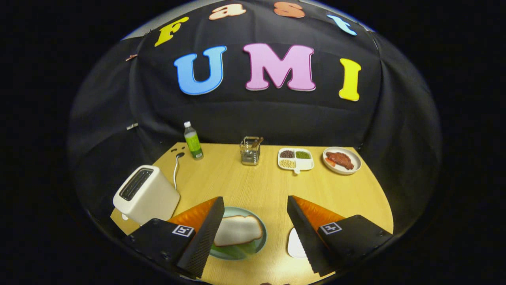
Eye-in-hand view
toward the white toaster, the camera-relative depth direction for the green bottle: closer
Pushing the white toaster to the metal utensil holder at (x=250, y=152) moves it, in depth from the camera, farther
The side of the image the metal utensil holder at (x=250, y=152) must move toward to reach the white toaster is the left.
